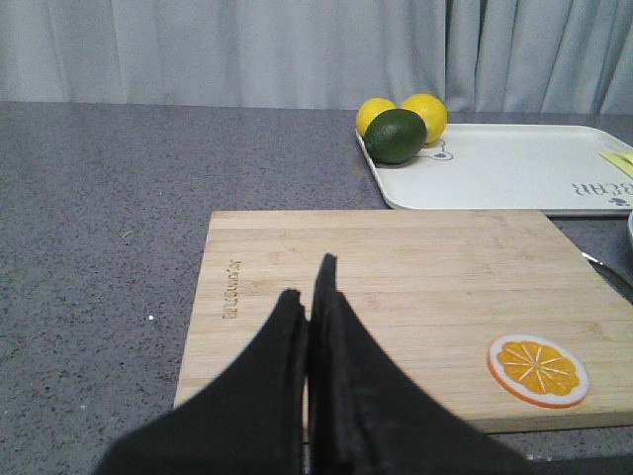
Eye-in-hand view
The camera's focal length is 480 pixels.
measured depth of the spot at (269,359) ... 8 cm.
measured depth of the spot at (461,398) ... 29 cm.
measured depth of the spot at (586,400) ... 29 cm.
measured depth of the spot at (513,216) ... 48 cm.
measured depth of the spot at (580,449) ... 28 cm.
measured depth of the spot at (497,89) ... 83 cm.
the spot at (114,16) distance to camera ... 72 cm.
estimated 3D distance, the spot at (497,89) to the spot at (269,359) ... 84 cm.
